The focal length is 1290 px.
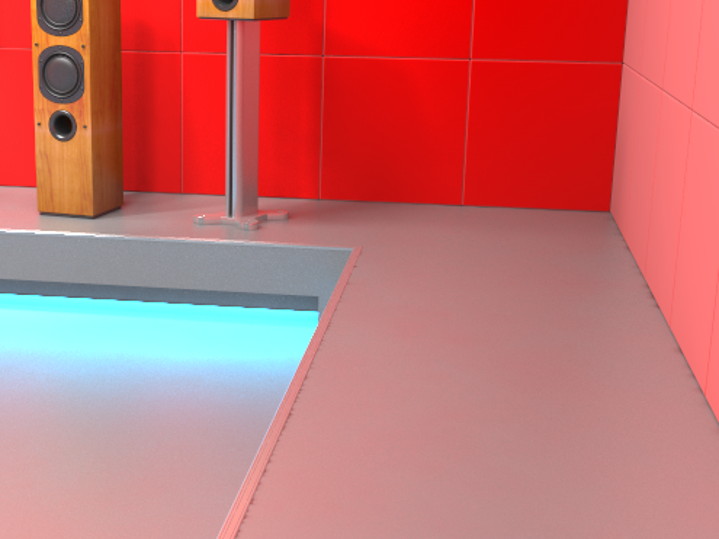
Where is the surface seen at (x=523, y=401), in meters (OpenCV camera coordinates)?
(0.31, 0.25, 2.49)

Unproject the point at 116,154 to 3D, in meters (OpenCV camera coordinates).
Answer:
(-0.80, -0.38, 4.24)

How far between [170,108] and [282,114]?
0.40 m

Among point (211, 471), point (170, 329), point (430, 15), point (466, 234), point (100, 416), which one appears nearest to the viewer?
point (211, 471)

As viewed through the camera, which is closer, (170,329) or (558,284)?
(558,284)

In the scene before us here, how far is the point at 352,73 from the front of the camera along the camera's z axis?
176 inches

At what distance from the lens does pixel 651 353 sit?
2842mm

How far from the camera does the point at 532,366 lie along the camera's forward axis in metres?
2.72

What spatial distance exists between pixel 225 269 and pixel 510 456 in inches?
70.8

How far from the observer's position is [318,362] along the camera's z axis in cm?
269

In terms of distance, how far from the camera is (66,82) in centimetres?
402

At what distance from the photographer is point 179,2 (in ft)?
14.7

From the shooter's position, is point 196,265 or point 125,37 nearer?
point 196,265

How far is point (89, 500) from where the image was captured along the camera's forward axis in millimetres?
2553

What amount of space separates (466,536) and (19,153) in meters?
3.20

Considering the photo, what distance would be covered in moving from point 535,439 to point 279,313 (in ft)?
5.98

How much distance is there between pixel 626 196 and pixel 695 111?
3.81ft

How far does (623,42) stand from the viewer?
172 inches

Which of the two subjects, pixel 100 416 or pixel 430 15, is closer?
pixel 100 416

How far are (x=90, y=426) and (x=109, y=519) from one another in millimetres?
533

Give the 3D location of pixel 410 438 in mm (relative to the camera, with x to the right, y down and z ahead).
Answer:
(89, 297, 2272)

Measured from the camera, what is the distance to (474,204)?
453cm

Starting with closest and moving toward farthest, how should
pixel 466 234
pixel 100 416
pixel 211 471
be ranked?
pixel 211 471
pixel 100 416
pixel 466 234
